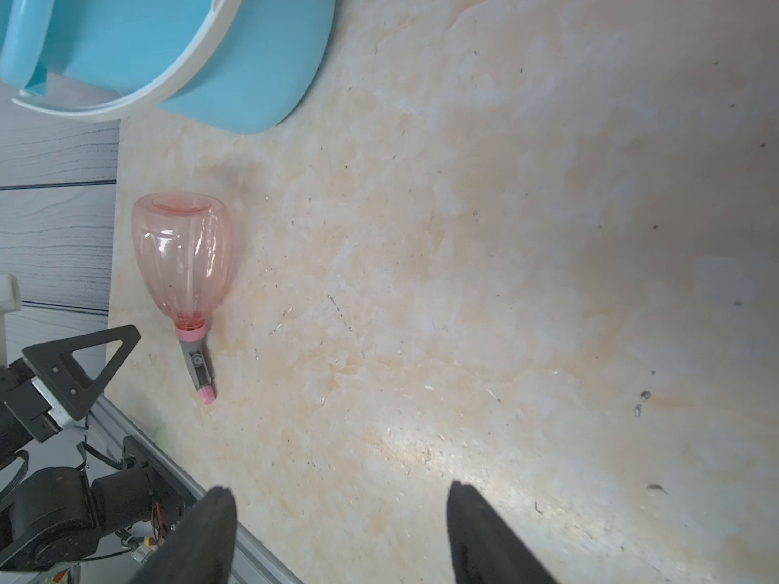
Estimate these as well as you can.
Alignment to the light-blue bucket at (199, 34), two components please: lateral and vertical. (in cm) A rough figure will do. Write numbers in words.
eight centimetres left; twelve centimetres up
Does the end effector have to travel left to line up with the pink translucent spray bottle at (182, 231)? True or false?
true
What's the approach-axis offset to the light-blue bucket at (199, 34) from the fingertips? (in cm) A rough figure will do. Write numbers in words.
seventeen centimetres
What's the range from the camera to the pink translucent spray bottle at (182, 231)? (in cm) A rough figure will do. Write numbers in words.
thirty centimetres
